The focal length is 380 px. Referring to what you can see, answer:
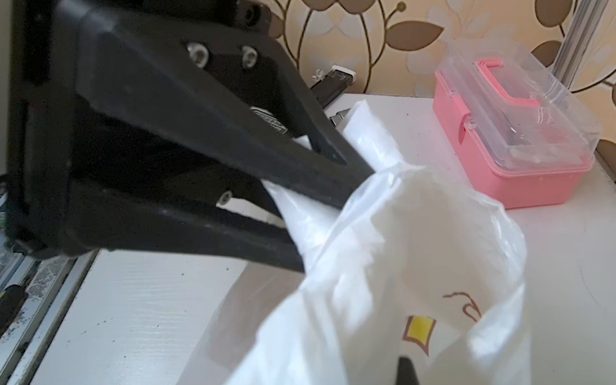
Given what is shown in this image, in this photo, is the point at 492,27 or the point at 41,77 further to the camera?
the point at 492,27

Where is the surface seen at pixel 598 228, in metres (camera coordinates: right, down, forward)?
(0.409, 0.048, 0.469)

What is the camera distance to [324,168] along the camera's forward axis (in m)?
0.108

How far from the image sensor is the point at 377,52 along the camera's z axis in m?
0.705

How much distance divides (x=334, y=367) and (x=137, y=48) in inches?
3.40

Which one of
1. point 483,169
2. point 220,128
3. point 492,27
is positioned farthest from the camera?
point 492,27

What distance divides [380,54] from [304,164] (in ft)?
2.182

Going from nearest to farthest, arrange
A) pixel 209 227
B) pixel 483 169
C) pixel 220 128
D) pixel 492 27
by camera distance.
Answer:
pixel 220 128
pixel 209 227
pixel 483 169
pixel 492 27

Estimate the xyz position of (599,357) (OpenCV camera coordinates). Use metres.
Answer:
(0.305, 0.162, 0.355)

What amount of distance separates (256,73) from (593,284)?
0.478 m

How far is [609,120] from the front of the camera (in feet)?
1.753

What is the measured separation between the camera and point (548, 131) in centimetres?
44.1

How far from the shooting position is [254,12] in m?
0.158

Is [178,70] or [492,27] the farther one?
[492,27]

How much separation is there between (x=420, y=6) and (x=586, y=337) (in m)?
0.545

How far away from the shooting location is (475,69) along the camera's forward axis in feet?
1.689

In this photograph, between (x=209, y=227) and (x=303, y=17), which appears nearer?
(x=209, y=227)

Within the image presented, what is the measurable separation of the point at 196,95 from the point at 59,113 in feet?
0.134

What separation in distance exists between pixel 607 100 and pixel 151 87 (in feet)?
2.294

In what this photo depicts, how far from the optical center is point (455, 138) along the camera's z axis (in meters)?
0.554

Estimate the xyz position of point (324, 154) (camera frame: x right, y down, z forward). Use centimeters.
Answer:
(0.7, -1.2, 12.4)

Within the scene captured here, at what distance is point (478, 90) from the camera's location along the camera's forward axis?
492 millimetres

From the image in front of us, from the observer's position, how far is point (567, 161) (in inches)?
17.07
